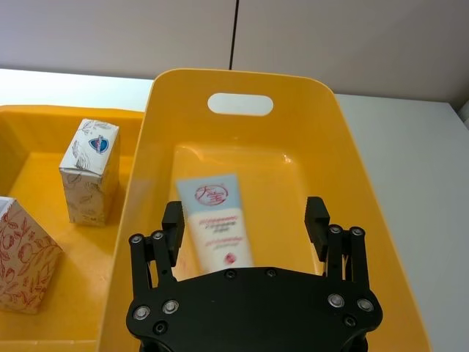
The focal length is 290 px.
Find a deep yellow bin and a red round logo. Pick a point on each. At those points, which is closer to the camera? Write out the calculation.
Deep yellow bin: pixel (294, 153), depth ≈ 42.3 cm
Red round logo: pixel (212, 194), depth ≈ 34.5 cm
Comparison: 34.5 < 42.3
Closer: red round logo
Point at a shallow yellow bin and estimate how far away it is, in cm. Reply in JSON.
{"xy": [37, 133], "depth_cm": 34.7}
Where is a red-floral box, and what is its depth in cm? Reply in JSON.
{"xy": [30, 253], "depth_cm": 24.5}
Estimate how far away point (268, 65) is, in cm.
47.3
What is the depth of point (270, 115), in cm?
38.7
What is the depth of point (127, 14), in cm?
41.6
